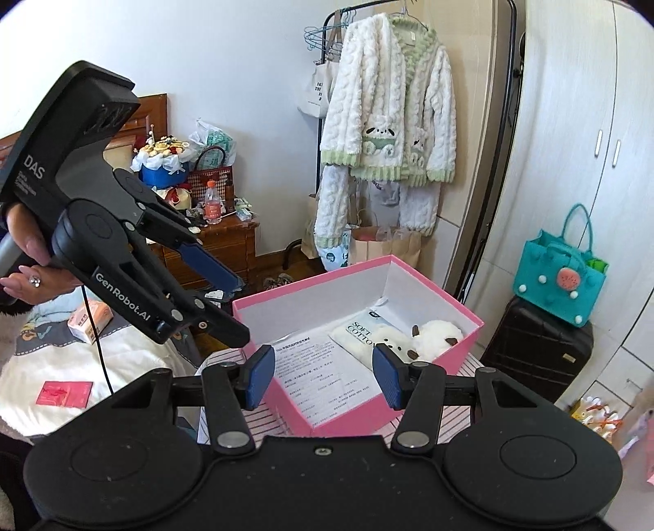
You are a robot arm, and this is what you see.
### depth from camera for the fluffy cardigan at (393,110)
Roughly 90.2 cm.

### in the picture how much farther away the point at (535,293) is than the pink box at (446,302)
I'd say 37.0 cm.

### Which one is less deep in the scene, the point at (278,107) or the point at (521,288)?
Should be the point at (521,288).

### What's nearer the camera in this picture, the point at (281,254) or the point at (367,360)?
The point at (367,360), it seems.

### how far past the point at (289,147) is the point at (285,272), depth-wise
Roughly 33.1 cm farther from the camera.

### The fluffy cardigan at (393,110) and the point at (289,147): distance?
About 70.9 cm, straight-line.

